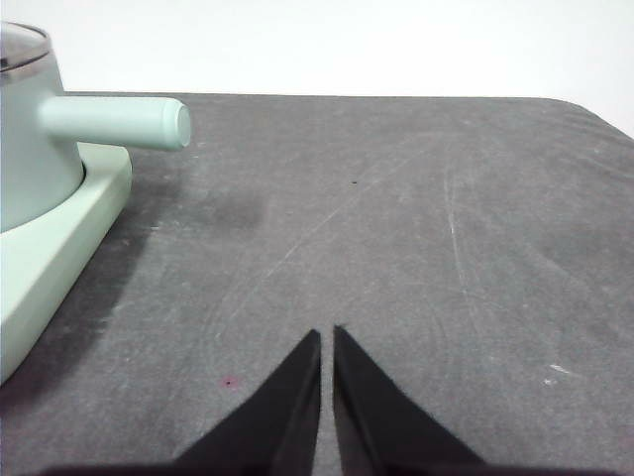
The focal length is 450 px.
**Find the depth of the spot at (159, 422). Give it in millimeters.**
228

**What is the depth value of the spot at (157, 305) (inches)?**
11.7

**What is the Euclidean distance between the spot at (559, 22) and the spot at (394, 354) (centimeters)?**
61.5

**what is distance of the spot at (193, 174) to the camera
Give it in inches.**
18.0

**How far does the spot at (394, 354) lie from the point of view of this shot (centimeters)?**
27.0

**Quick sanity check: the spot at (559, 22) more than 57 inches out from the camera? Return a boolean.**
False

